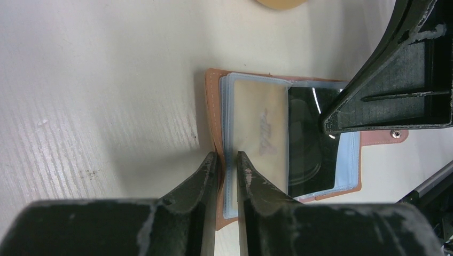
Question: Please estimate how far the half-pocketed black card at column 306, row 161 lies ahead of the gripper tips along its pointing axis. (in mm)
Answer: 15 millimeters

Question: Hey, is the hand aimed at the card holder at column 212, row 112 to within about 10 millimeters? Answer yes or no.
Answer: no

Question: How far do I shift left or right to line up with the half-pocketed black card at column 306, row 161 in mm?
Answer: 62 millimeters to the right

Question: What's the forward offset of the card holder at column 212, row 112 from the fingertips along the tool axis in mm?
Answer: 22 millimeters

